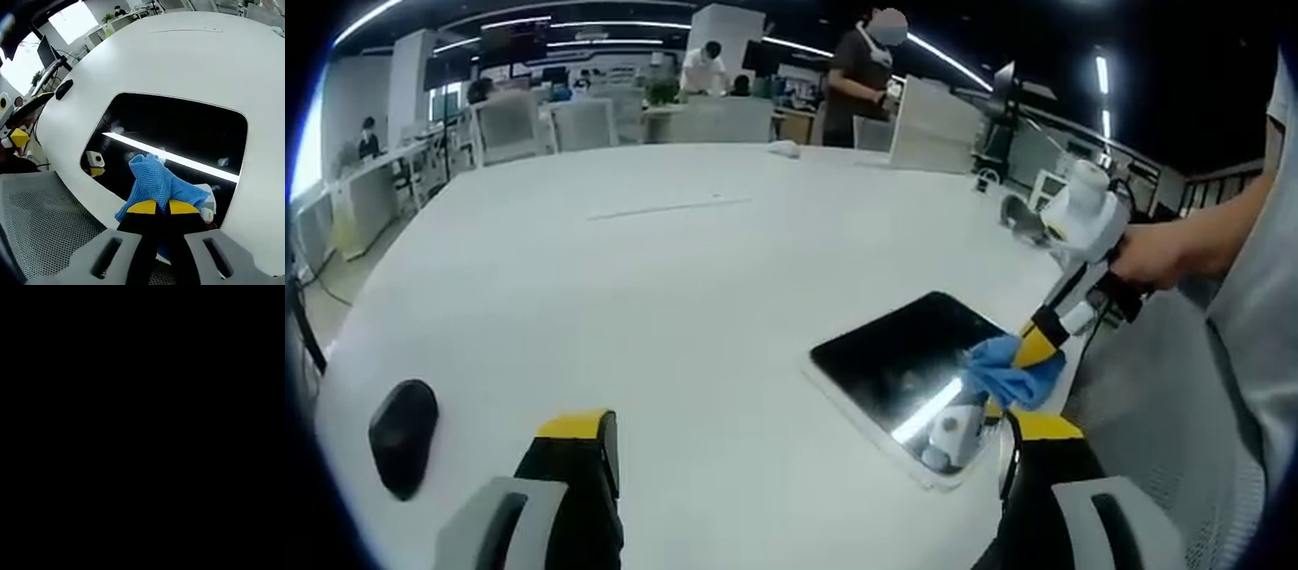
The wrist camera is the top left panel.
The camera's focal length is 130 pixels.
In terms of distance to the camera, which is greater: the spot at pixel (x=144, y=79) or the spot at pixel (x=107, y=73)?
The spot at pixel (x=107, y=73)
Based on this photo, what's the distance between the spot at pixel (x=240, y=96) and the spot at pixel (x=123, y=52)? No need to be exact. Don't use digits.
Three hundred eighty-five millimetres
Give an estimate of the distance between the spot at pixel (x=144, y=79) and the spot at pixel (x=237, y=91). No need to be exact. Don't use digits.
One hundred seventy-six millimetres
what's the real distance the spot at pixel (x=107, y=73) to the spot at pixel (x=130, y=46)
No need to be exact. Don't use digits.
One hundred sixty-nine millimetres
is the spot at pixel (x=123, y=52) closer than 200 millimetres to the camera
No
